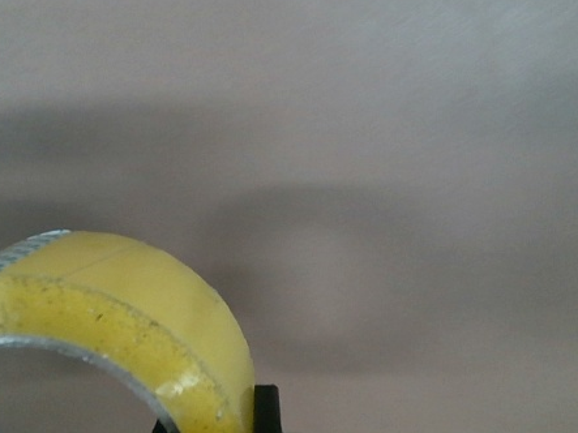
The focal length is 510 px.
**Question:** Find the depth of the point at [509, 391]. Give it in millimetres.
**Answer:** 309 millimetres.

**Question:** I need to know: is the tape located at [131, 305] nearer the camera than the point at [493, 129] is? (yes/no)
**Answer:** Yes.

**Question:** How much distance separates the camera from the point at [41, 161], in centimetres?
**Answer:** 26.7 centimetres.

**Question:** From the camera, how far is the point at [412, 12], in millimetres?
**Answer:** 254 millimetres.

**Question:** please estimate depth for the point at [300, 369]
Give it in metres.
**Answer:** 0.302 metres.

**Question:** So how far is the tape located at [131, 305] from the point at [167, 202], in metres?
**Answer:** 0.175 metres.

